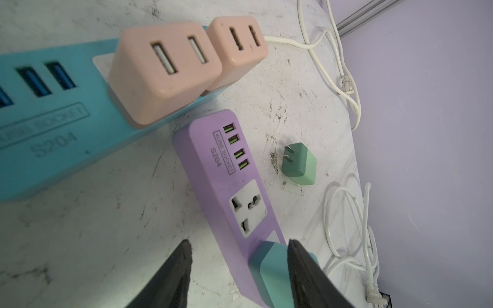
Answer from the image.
On the horizontal interval spanning the centers of the blue power strip at (64,125) and the purple power strip at (225,179), which end, right or left, is the blue power strip at (64,125) at?
left

Dragging both straight at the camera, does the blue power strip at (64,125) reach it before the teal plug at (267,263)?
yes

If the green plug at (300,161) and the blue power strip at (64,125) swapped places, would the green plug at (300,161) end up farther right in the picture?
no

If something moved straight from the lens to each object at the same pace, which trip, to the blue power strip at (64,125) or the teal plug at (267,263), would be quicker?
the blue power strip

If a detector's box slid from the purple power strip at (225,179) onto the green plug at (300,161) by mistake, did it slide left or right?
right

